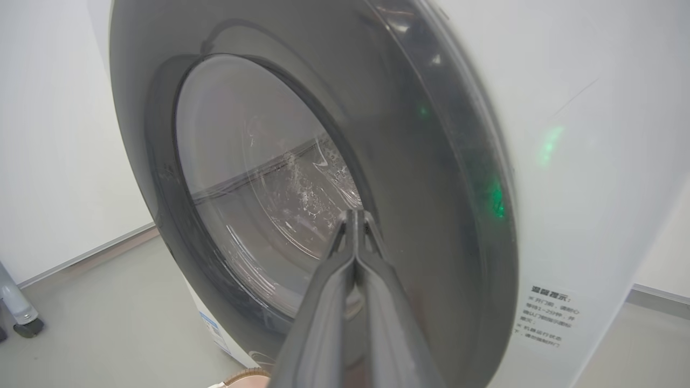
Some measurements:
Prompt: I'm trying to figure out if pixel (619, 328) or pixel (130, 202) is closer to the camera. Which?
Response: Pixel (619, 328).

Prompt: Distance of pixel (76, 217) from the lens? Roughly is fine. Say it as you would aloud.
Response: Eighty-eight centimetres.

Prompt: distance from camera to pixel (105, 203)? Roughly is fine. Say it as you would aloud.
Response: Ninety-one centimetres.

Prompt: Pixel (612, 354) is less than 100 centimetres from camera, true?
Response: Yes.

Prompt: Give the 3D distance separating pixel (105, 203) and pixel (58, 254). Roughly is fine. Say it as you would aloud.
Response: Twenty-three centimetres.

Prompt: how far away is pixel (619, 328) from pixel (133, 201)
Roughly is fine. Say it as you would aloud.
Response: One hundred forty-six centimetres.

